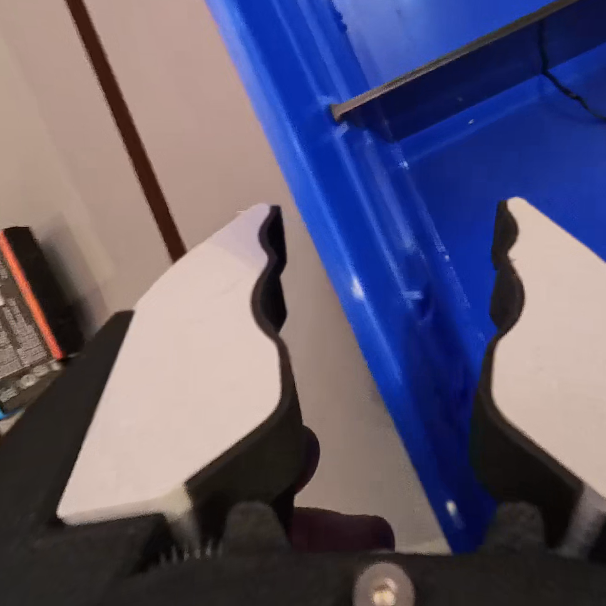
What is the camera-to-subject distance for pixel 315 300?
202 mm

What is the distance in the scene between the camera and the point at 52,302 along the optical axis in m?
0.227

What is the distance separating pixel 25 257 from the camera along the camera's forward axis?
223 millimetres

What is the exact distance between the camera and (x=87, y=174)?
0.732ft

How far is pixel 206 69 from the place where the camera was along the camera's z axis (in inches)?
7.63

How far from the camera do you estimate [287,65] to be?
0.102 metres

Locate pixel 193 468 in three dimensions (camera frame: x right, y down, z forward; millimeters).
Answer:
(-13, 20, 70)

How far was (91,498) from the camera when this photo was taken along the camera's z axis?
7.0 centimetres

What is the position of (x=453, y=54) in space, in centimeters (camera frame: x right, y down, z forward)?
(3.8, -6.2, 11.3)

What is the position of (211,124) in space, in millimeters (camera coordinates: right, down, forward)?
(-33, -71, 198)

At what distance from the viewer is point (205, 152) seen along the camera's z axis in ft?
0.660

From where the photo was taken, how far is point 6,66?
22.2 cm
